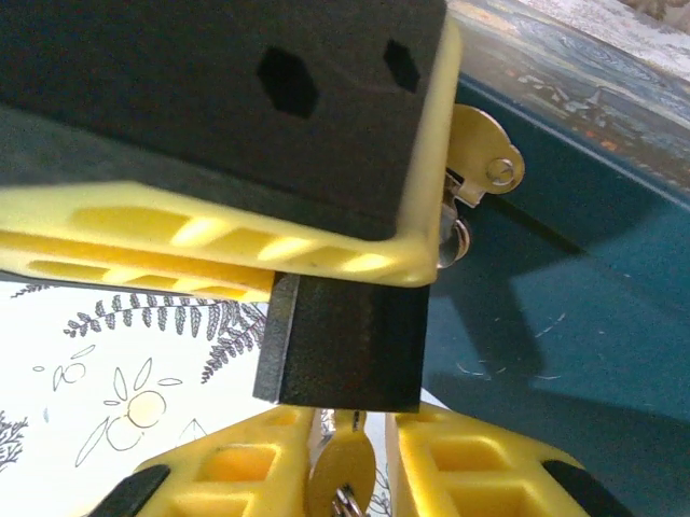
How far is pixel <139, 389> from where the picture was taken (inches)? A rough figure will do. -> 5 inches
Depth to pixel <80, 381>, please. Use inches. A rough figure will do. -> 5 inches
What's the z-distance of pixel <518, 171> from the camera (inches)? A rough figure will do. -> 3 inches
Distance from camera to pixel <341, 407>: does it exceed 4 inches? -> no
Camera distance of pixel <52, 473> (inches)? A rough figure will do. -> 4 inches
